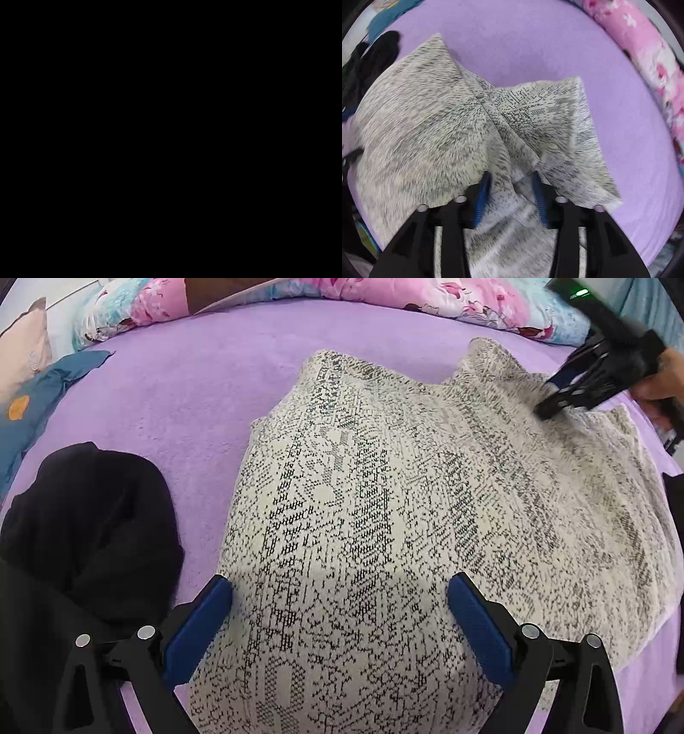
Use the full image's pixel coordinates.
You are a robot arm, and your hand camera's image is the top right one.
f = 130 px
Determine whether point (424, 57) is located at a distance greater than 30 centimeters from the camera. no
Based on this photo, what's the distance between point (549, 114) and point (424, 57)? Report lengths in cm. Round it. Best guess: 21 centimeters.
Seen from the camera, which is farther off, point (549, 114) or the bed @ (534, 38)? The bed @ (534, 38) is further.
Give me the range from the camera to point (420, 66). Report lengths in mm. Depth: 142 millimeters.
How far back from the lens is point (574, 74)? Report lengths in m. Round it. It's about 0.21 meters away.
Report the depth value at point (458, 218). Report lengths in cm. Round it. Somewhere near 7 centimeters.
